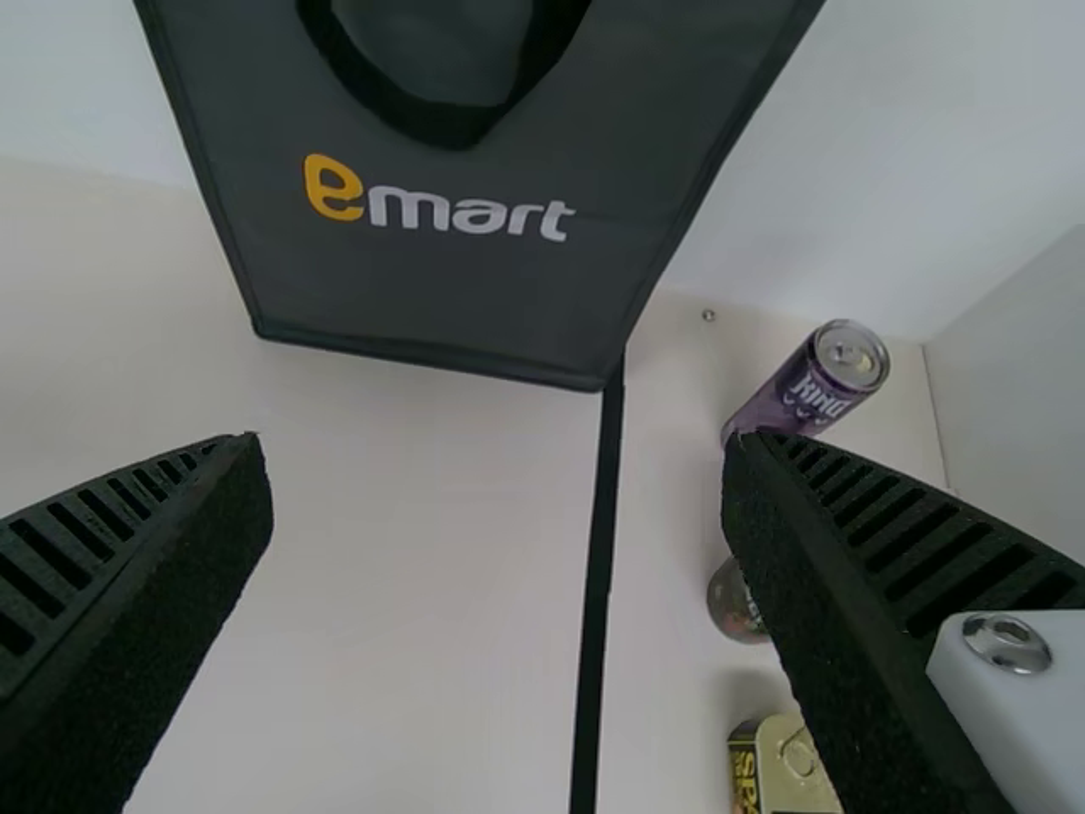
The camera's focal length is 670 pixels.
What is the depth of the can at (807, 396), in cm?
45.5
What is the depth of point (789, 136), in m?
0.47
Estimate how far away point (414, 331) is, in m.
0.51
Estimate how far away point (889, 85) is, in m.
0.43
